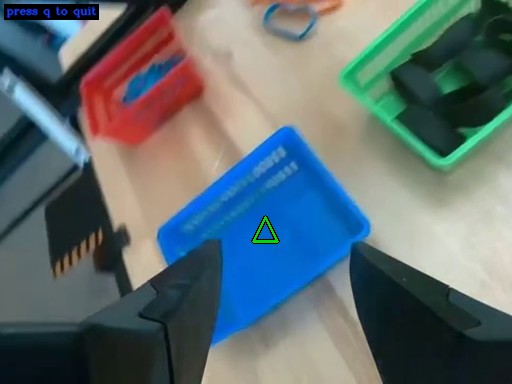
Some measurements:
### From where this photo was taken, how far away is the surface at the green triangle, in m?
0.320 m

